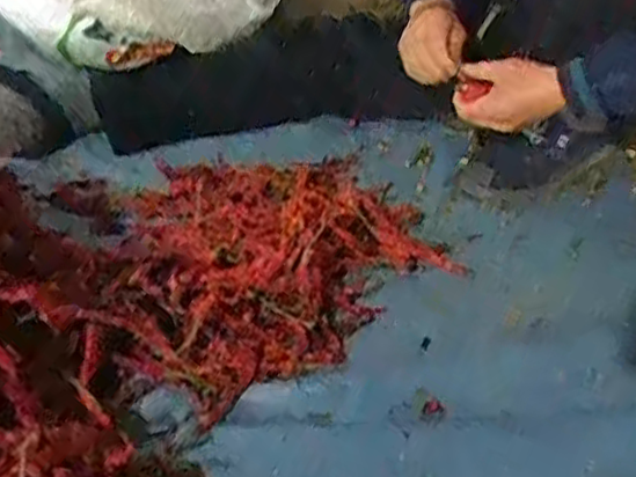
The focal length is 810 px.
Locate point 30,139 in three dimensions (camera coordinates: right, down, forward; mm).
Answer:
(-407, -141, 1163)

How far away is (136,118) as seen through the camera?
4.620 feet

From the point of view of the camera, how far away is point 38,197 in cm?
106.3

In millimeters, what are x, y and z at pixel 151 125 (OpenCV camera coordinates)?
(-289, -196, 1413)

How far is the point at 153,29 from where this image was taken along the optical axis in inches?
50.91

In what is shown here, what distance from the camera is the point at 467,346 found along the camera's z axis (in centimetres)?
80.6

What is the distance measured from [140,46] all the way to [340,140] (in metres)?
0.39

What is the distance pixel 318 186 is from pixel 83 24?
1.807 feet

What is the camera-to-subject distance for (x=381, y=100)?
134.2 cm

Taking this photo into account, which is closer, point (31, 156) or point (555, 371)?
point (555, 371)

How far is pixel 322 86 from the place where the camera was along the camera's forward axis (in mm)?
1342

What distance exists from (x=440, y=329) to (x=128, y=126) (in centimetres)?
79.9

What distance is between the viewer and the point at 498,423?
2.427 ft

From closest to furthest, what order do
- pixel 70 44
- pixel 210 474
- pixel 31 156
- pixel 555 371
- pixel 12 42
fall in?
pixel 210 474, pixel 555 371, pixel 31 156, pixel 70 44, pixel 12 42

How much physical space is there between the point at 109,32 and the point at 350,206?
1.969 feet

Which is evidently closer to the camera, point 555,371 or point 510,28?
point 555,371

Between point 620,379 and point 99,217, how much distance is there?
63.2cm

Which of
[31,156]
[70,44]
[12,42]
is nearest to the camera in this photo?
[31,156]

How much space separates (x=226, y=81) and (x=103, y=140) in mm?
305

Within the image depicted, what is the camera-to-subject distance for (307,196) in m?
0.94

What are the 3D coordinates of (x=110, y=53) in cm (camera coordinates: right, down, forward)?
(-33.9, -30.3, 132.8)

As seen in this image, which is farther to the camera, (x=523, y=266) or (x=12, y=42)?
(x=12, y=42)

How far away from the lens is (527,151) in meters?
1.11
